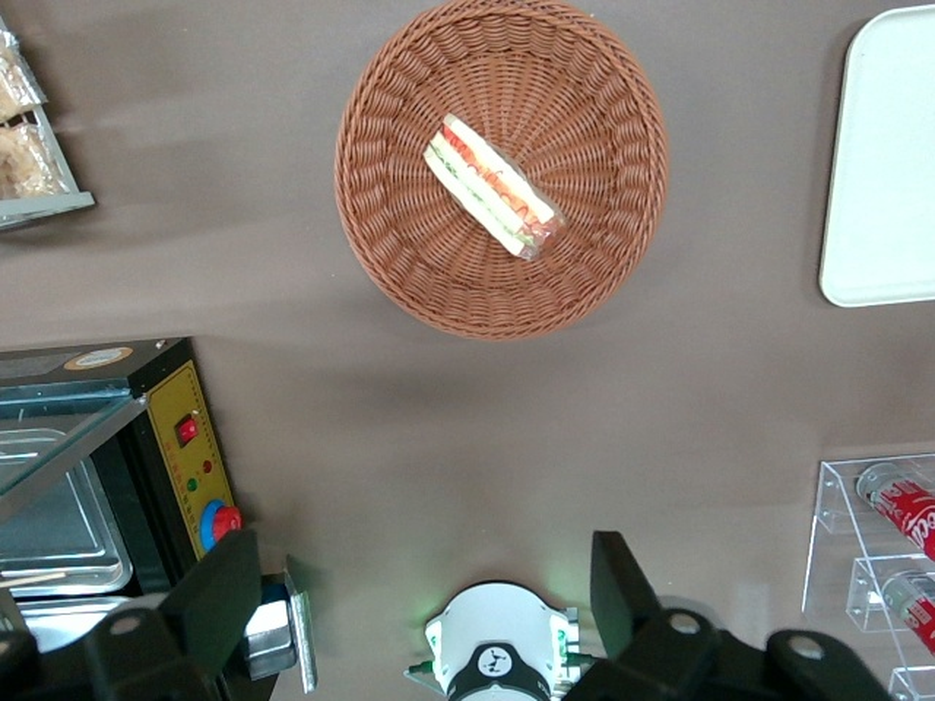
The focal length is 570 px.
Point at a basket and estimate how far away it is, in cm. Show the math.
Position in the image: (500, 164)
Edge pixels: (336, 170), (666, 170)
Span in pixels = 666 - 336 = 330 px
Real span: about 28.9 cm
Distance = focal length * real span / span in pixels = 570 * 28.9 / 330 = 49.9 cm
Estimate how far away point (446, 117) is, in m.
0.499
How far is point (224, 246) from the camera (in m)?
0.579
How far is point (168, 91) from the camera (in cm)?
52.7
